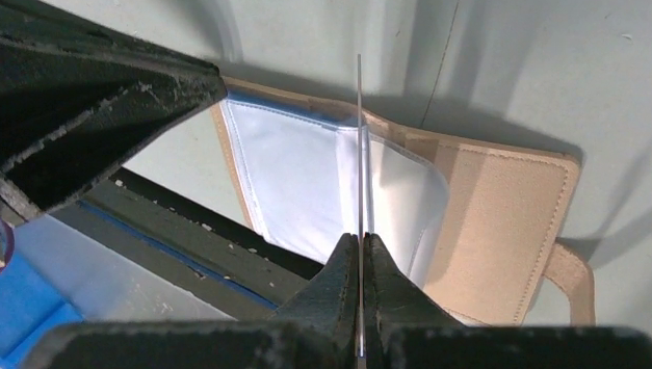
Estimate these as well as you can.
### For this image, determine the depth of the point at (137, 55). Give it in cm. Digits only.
15.7

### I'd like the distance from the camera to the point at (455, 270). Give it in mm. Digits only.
197

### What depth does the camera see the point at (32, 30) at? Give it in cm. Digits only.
13.4

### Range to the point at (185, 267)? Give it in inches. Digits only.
14.2

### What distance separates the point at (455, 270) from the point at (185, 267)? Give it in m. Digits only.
0.236

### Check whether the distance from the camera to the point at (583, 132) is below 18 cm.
Yes.

